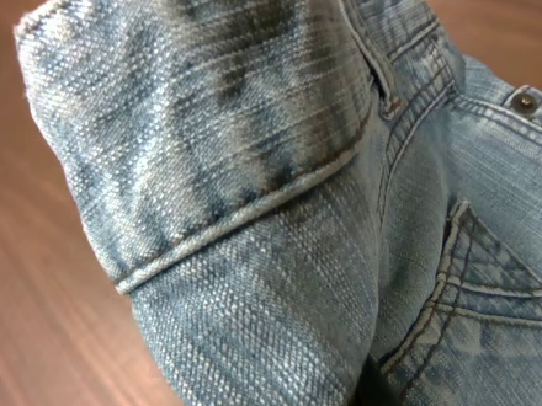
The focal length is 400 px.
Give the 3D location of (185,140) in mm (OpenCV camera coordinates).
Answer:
(-14, -10, 68)

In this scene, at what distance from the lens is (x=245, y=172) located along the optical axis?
69 millimetres

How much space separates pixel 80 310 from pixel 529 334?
0.251 m

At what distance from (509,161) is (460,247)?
0.140 ft

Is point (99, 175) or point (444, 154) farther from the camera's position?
point (444, 154)

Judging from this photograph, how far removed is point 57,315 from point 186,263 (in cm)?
24.8

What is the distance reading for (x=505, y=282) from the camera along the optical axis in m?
0.158

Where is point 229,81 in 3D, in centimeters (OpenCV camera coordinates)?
(-0.7, -2.1, 7.0)

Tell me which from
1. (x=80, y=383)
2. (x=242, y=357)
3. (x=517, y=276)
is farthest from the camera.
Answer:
(x=80, y=383)

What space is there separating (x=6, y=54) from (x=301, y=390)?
411 mm

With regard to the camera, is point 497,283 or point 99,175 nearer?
point 99,175

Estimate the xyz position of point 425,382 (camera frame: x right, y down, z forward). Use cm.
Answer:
(6.4, 7.4, 15.9)

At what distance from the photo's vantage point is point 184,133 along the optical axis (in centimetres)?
6.8

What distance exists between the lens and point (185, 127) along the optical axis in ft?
0.224

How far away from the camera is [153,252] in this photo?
69 mm

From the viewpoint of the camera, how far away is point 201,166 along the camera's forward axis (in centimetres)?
6.8

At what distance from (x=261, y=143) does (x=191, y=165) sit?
0.012 metres

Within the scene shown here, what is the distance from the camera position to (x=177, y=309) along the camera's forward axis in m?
0.067

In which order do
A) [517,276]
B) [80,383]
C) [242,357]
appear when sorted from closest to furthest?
1. [242,357]
2. [517,276]
3. [80,383]

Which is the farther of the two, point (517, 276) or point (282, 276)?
point (517, 276)

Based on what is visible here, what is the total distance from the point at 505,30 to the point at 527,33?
10mm

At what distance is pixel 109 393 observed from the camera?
241 mm

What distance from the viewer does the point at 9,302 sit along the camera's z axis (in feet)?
0.965
